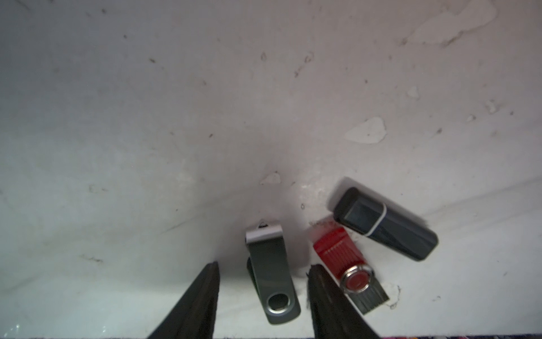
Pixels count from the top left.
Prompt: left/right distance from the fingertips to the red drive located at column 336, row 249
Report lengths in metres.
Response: Right 0.033 m.

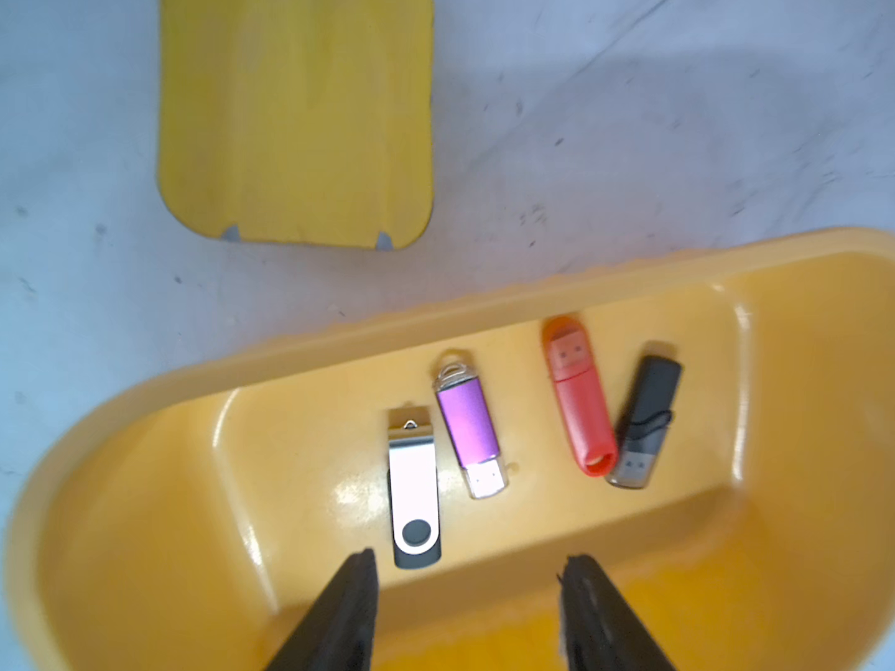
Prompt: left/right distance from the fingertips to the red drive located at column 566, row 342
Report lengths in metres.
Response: Right 0.033 m.

